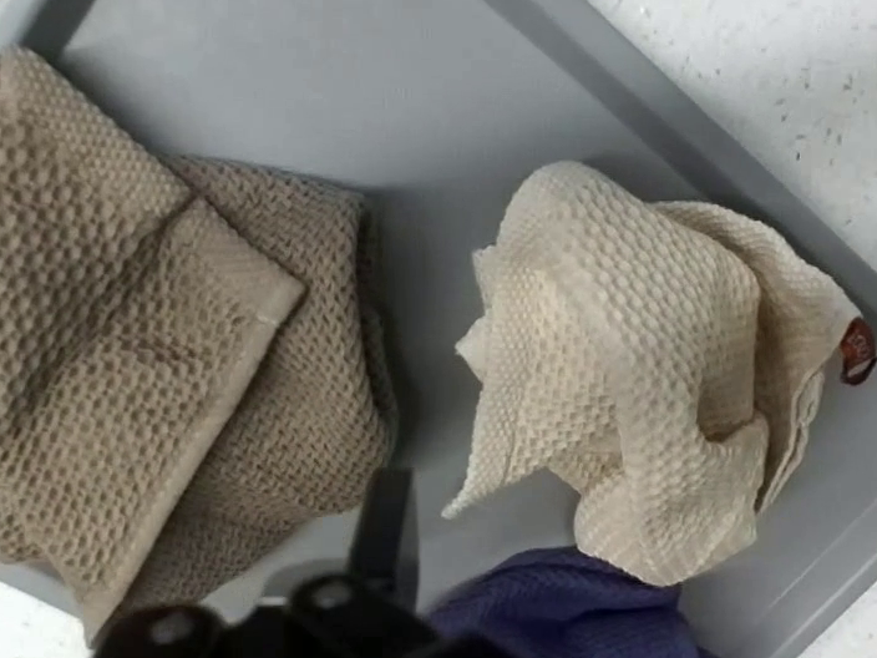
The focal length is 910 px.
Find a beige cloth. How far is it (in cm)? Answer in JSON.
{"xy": [643, 369], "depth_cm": 27.6}
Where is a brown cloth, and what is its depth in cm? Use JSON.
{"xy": [145, 369], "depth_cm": 29.2}
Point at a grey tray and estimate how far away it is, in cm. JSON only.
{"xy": [356, 72], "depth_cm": 31.5}
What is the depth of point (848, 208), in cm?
36.3
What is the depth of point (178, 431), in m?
0.299
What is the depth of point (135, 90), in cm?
30.7
